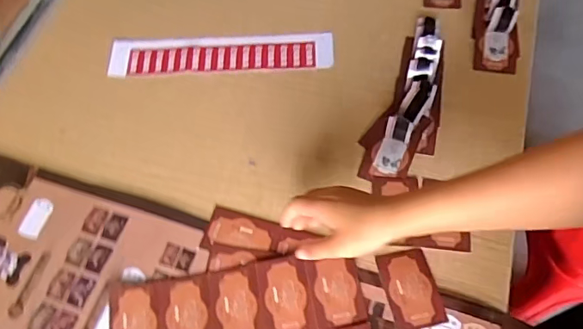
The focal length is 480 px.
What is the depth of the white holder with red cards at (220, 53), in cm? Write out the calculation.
Edge pixels: (109, 58), (333, 51)
Real span: about 31.9 cm
Span in pixels = sqrt((333 - 109)^2 + (58 - 51)^2) = 224 px
Distance from the camera = focal length * real span / span in pixels = 480 * 31.9 / 224 = 68.4 cm
